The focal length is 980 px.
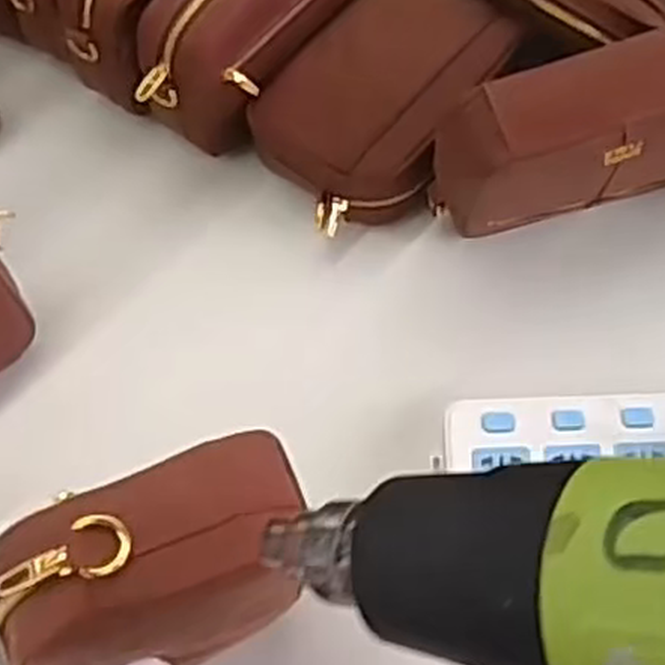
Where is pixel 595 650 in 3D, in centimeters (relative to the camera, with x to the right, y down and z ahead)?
(6.5, 7.9, 24.0)

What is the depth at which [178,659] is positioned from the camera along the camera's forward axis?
459 mm

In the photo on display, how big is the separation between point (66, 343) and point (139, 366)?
4.7 centimetres

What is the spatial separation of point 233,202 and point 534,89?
0.24 meters

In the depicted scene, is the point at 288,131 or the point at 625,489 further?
the point at 288,131

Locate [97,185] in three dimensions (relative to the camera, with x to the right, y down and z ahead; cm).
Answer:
(-16.3, -10.3, 70.0)

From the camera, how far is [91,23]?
24.96 inches

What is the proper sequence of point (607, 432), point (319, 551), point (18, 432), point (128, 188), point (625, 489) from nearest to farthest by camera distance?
point (625, 489), point (319, 551), point (607, 432), point (18, 432), point (128, 188)

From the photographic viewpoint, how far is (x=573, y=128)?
1.785 feet

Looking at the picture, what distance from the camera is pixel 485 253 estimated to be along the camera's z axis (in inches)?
26.37

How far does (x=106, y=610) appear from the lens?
1.249ft

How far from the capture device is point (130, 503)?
15.54 inches

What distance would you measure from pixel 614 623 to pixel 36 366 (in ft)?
1.56

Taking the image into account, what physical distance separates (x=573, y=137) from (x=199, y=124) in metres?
0.25

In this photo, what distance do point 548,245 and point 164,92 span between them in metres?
0.27

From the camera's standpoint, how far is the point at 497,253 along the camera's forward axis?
668 millimetres

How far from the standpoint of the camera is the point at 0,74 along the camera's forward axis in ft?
2.43

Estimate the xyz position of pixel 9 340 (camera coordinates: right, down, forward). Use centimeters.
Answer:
(-19.2, 0.4, 61.2)

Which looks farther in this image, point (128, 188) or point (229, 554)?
point (128, 188)

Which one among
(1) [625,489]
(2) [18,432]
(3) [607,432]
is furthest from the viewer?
(2) [18,432]

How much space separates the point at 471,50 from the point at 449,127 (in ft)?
0.32

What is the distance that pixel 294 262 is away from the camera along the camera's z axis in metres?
0.67
